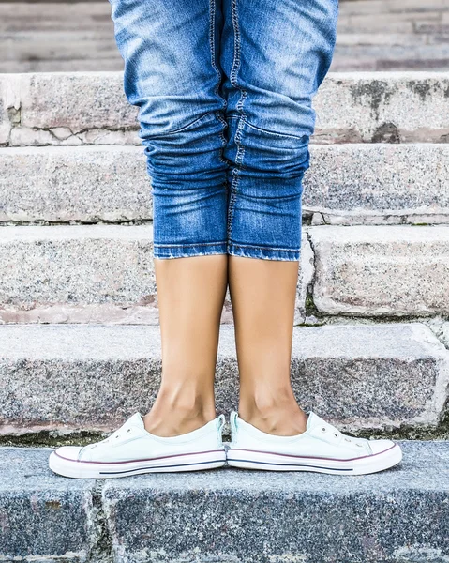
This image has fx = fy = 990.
Work out how long the white sneaker seen at (142, 452) is.
Answer: roughly 0.26 m
Measured side to side, is the white sneaker seen at (142, 452) larger than 0.04 m?
Answer: yes
Estimate the distance between the camera and the cropped jeans hem seen at (188, 250).
Answer: roughly 1.49 m
Estimate the distance between the camera and the rubber sole seen at (137, 464).
Answer: roughly 1.50 m
Check the length of the cropped jeans hem seen at (188, 250).
Answer: roughly 0.11 m
I'd like the distance from the camera to the white sneaker seen at (142, 452).
Answer: roughly 1.49 m
